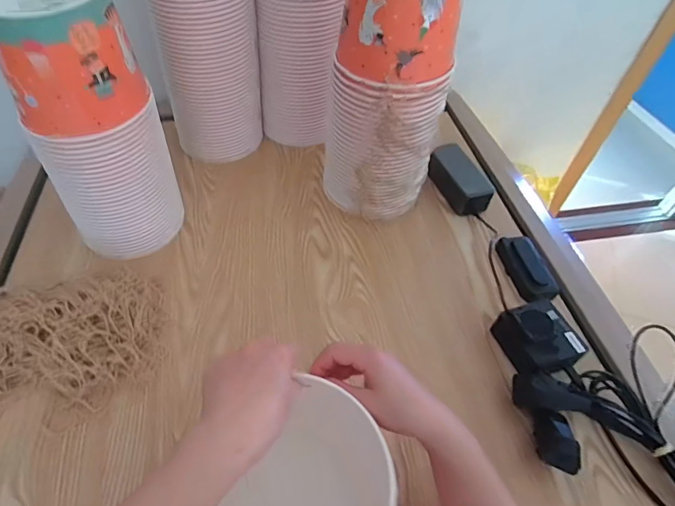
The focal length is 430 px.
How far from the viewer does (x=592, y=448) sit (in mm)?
530

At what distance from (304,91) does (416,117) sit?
10.06 inches

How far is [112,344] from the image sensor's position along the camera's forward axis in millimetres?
511

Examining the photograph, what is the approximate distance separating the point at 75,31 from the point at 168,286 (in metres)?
0.343

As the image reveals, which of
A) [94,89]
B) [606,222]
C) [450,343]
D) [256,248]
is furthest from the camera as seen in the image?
[606,222]

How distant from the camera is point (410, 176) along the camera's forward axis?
659 mm

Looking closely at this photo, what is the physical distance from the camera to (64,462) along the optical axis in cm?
45.3

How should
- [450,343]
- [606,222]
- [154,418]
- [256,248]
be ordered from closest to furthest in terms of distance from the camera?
1. [154,418]
2. [450,343]
3. [256,248]
4. [606,222]

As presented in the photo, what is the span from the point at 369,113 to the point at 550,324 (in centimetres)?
34.4

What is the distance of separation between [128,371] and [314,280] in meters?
0.275

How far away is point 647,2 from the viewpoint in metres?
1.023

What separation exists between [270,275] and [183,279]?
12.8 cm

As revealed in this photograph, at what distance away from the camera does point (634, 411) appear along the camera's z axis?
545 mm

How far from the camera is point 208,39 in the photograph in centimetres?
60.5

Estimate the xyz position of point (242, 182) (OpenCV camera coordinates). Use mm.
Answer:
(-172, -126, 736)

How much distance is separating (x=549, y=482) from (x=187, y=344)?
1.435 ft

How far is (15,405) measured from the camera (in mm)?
473

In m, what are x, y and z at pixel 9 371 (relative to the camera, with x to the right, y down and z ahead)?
(-0.395, 0.143, 0.478)

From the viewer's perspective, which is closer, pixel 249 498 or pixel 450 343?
pixel 249 498

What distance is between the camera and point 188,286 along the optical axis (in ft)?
1.980

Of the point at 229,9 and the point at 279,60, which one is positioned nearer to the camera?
the point at 229,9

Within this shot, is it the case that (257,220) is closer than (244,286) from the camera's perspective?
No

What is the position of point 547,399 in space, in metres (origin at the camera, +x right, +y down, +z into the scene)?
(0.224, 0.158, 0.517)
